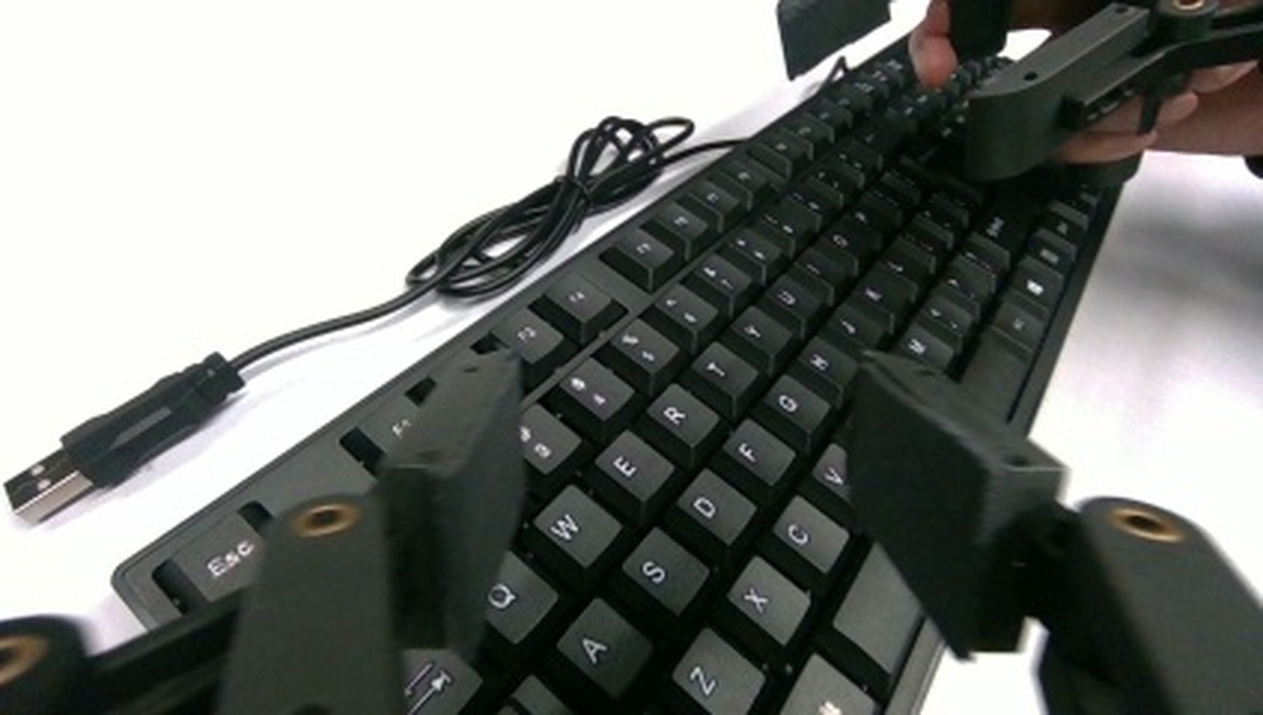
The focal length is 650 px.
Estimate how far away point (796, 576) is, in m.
0.139
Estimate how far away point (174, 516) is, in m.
0.137
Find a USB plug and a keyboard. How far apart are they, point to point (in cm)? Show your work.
USB plug: pixel (120, 439), depth: about 13.6 cm
Keyboard: pixel (698, 594), depth: about 12.7 cm
Gap in the image plane: about 12.5 cm
Depth gap = 13.6 - 12.7 = 0.9 cm
Straight-line distance = sqrt(gap in the image plane^2 + depth gap^2) = sqrt(12.5^2 + 0.9^2) = 12.5 cm
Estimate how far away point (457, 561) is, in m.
0.071
